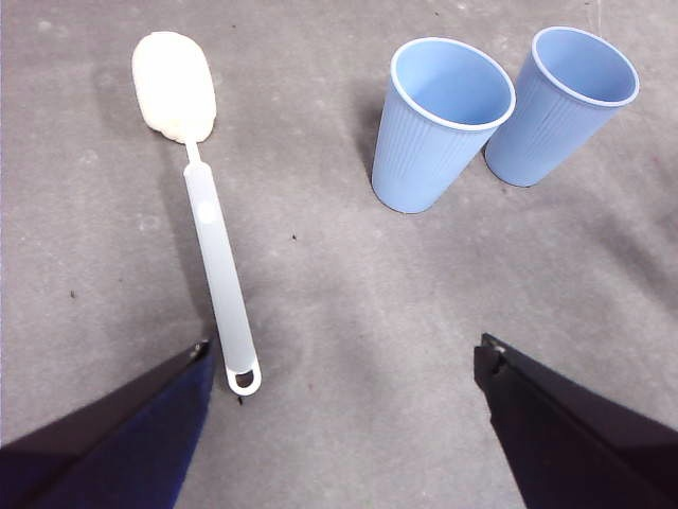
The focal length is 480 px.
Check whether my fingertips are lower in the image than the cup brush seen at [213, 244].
Yes.
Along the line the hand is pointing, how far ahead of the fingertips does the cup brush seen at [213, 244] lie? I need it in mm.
The cup brush seen at [213, 244]: 180 millimetres.
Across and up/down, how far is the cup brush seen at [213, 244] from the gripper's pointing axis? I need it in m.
Shift 0.087 metres to the left and 0.031 metres down.
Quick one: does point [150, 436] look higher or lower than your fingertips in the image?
Point [150, 436] is lower in the image.
